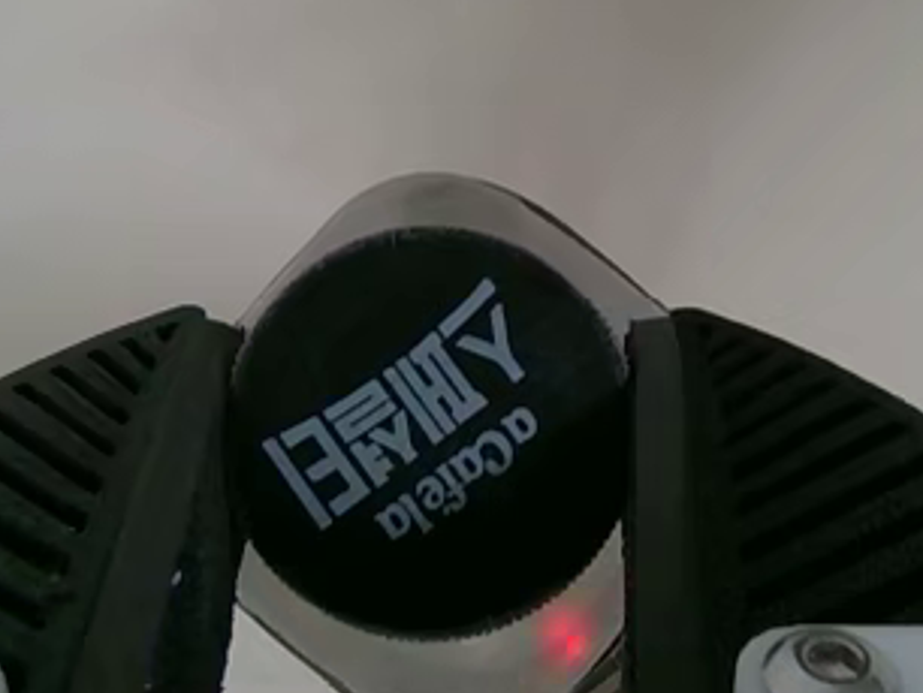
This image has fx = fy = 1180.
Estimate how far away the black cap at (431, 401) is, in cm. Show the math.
Physical size ≈ 3.9 cm
Edges: (431, 230), (431, 634)
Size in pixels = 634 - 230 = 404 px
Distance = focal length * physical size / size in pixels = 1180 * 3.9 / 404 = 11.4 cm
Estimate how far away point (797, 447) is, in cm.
10.0
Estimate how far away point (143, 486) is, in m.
0.096
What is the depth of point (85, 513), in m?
0.092
